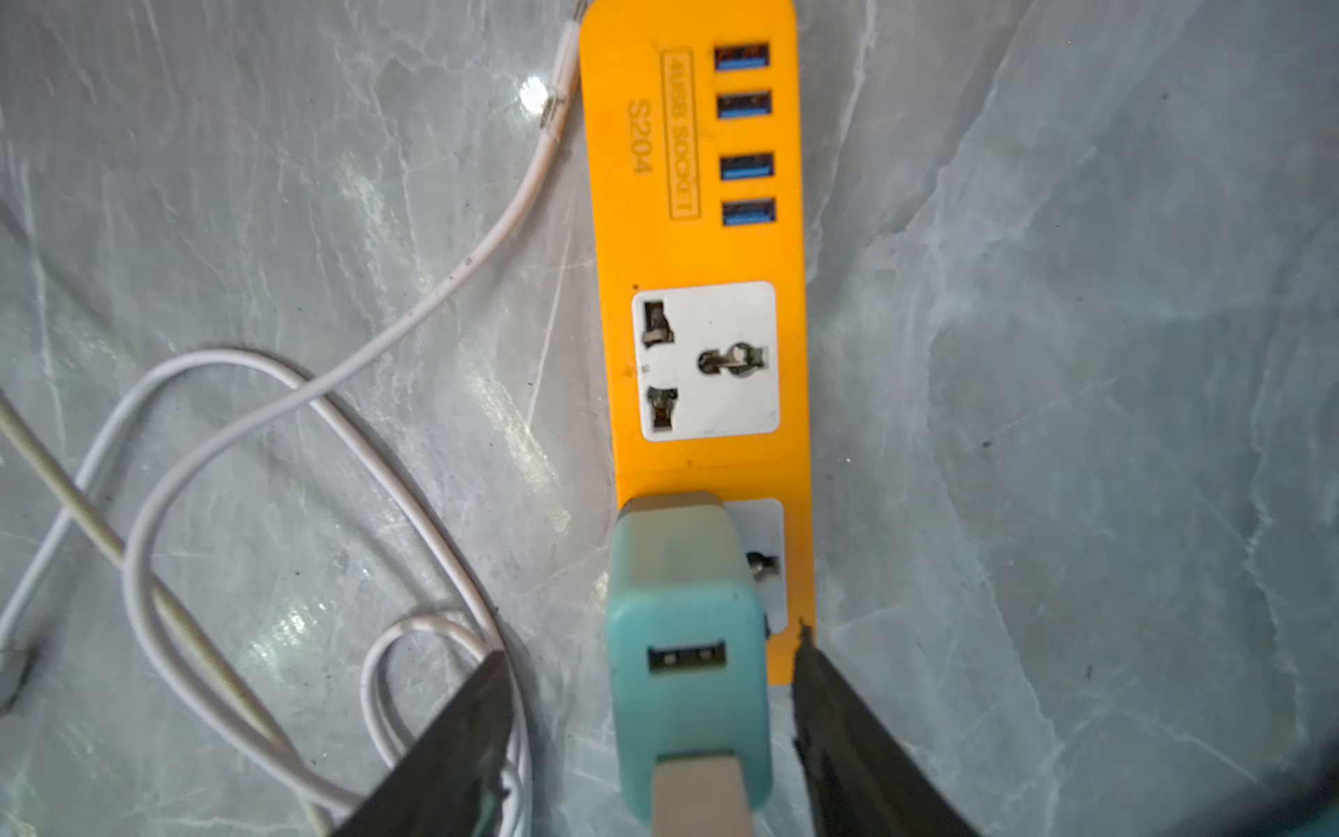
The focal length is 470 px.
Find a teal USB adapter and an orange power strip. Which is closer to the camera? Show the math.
Teal USB adapter: pixel (689, 689), depth ≈ 7.5 cm
Orange power strip: pixel (697, 254), depth ≈ 11.0 cm
Compare the depths: 7.5 < 11.0
Answer: teal USB adapter
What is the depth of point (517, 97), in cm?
13.4
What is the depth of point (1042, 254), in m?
0.140
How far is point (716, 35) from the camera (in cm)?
10.4
